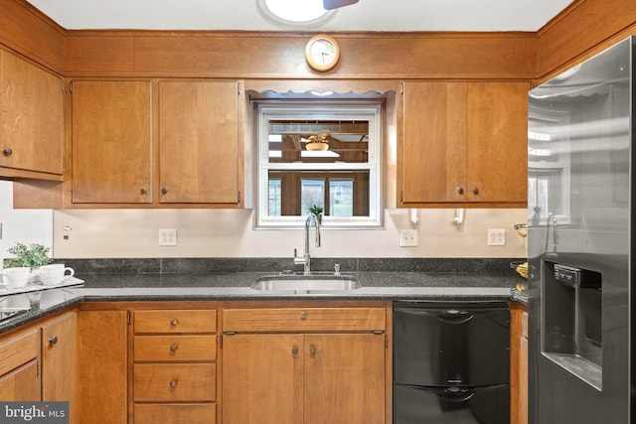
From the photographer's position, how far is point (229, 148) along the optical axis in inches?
86.8

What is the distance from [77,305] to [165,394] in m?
0.61

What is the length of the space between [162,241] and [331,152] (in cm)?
127

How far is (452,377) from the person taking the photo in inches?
74.2

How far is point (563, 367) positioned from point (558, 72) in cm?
157

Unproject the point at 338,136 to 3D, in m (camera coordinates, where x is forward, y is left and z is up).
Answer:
(2.70, -0.14, 0.52)

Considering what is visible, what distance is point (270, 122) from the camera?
8.80 ft

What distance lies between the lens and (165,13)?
2023 millimetres

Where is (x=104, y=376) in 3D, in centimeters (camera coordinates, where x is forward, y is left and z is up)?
(191, 104, -81)

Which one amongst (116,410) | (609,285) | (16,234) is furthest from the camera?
(16,234)

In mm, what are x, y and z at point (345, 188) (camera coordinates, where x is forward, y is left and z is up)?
(2688, -188, 164)

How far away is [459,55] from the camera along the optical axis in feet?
7.24

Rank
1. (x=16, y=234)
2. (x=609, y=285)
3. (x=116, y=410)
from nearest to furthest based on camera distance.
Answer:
(x=609, y=285)
(x=116, y=410)
(x=16, y=234)

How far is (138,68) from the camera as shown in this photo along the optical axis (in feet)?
7.18

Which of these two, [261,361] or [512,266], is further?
[512,266]

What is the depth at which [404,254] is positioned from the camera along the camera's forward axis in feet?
8.38

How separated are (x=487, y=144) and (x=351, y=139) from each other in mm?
889

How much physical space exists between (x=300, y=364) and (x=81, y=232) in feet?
5.46

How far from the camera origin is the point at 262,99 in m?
2.58

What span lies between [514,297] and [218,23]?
2.08 m

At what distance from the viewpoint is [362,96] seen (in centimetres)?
253

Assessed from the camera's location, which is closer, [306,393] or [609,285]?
[609,285]

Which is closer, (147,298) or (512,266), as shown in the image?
(147,298)
